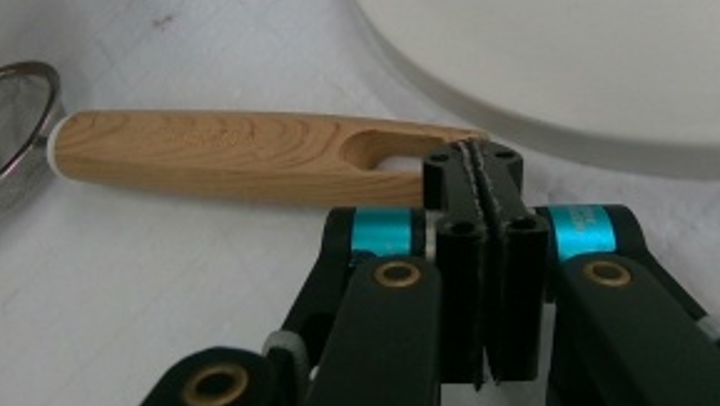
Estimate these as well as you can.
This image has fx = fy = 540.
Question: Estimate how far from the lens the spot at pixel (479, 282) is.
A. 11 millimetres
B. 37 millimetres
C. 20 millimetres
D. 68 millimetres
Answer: D. 68 millimetres

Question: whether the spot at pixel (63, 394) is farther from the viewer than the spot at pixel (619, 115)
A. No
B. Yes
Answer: B. Yes

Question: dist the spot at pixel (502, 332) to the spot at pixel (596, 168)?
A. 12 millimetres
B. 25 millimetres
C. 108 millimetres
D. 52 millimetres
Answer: D. 52 millimetres

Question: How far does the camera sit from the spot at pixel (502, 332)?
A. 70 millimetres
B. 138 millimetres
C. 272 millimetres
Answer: A. 70 millimetres

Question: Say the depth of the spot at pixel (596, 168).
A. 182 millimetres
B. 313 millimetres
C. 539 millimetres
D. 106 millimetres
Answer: D. 106 millimetres

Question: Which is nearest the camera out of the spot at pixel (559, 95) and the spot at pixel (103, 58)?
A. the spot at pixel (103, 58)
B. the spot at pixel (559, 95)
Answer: B. the spot at pixel (559, 95)

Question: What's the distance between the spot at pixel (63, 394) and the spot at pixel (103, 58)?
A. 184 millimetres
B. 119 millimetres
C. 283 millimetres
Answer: B. 119 millimetres

